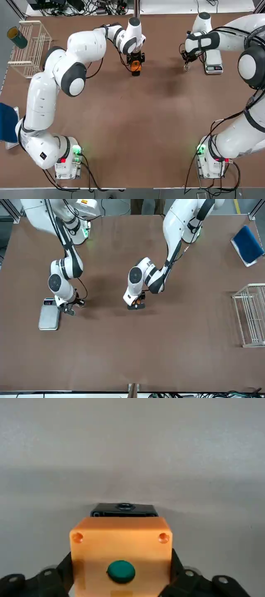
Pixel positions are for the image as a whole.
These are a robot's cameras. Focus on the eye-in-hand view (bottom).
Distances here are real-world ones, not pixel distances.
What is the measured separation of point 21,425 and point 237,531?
0.28 meters

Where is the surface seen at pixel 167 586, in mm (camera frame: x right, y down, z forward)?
(17, 44, 80)

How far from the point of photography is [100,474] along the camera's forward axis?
18.7 cm

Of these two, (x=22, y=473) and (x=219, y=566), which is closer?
(x=22, y=473)

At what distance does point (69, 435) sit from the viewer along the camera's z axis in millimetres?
178

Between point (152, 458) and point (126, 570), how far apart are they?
0.401 ft

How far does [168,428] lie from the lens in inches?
6.96

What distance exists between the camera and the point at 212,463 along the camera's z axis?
0.18 meters

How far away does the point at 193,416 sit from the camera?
174mm

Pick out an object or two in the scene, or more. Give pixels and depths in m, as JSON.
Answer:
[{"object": "orange button box", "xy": [120, 543], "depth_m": 0.116}, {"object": "green button", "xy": [122, 571], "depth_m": 0.120}]

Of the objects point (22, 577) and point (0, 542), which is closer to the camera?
point (22, 577)

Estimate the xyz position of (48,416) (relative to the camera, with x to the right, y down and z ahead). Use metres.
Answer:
(-0.093, -0.091, 0.174)

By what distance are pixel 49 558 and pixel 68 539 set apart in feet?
0.13

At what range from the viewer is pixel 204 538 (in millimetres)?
204

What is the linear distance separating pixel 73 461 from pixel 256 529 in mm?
240

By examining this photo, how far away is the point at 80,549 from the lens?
11.7 centimetres

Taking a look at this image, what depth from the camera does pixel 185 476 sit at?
18.8cm
